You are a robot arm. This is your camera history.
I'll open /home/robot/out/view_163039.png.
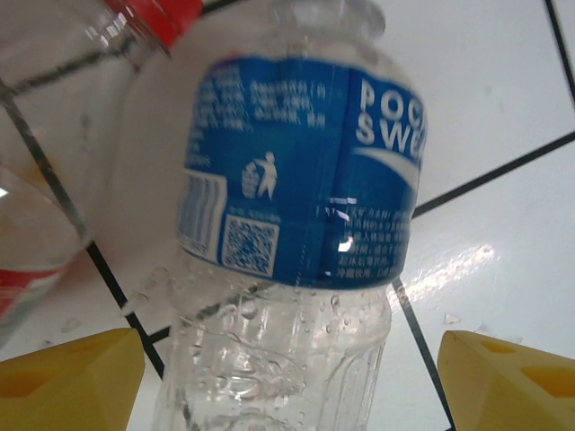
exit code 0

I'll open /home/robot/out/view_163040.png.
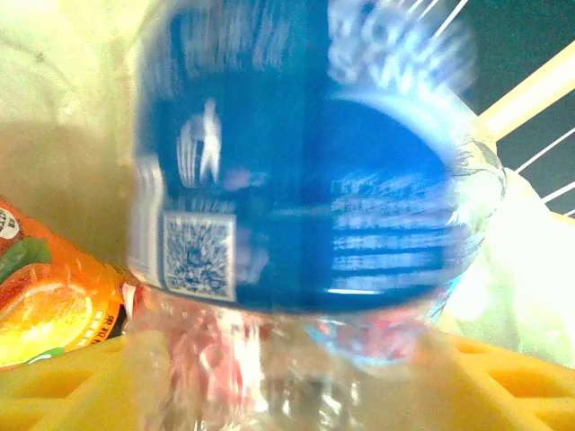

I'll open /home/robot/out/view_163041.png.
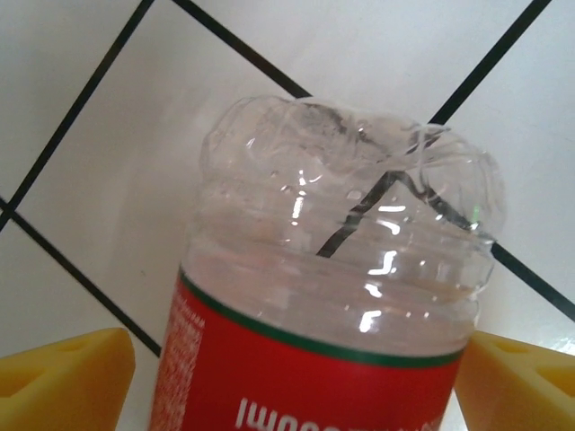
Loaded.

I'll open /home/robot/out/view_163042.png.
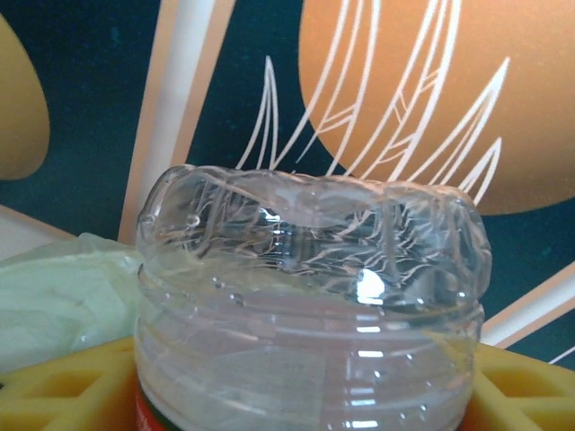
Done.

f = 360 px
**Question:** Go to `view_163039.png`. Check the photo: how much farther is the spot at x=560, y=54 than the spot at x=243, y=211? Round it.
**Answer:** ~3 in

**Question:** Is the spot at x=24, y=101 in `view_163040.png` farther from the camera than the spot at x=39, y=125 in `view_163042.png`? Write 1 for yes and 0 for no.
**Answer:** 0

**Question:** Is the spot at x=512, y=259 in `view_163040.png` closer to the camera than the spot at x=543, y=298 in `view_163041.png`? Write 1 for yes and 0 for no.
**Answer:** 0

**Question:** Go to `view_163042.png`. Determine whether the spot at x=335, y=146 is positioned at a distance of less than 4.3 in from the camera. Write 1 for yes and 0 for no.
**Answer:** 0

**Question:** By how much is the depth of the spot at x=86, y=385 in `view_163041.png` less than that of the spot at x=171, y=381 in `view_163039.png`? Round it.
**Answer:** 3 in

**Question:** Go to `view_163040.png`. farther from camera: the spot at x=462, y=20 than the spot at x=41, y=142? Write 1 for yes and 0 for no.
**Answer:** 1

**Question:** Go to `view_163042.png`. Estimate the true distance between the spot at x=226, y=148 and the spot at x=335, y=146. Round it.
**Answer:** ~3 in

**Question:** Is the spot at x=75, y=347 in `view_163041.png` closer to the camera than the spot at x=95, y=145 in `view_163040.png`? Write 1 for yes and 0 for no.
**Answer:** 1

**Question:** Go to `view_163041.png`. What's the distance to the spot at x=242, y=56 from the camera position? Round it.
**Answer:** ~5 in

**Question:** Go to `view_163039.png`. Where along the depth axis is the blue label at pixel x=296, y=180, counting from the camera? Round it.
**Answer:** ~3 in

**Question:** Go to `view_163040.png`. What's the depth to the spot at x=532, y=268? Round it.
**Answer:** ~5 in

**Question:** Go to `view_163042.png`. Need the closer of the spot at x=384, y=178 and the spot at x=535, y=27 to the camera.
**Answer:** The spot at x=535, y=27

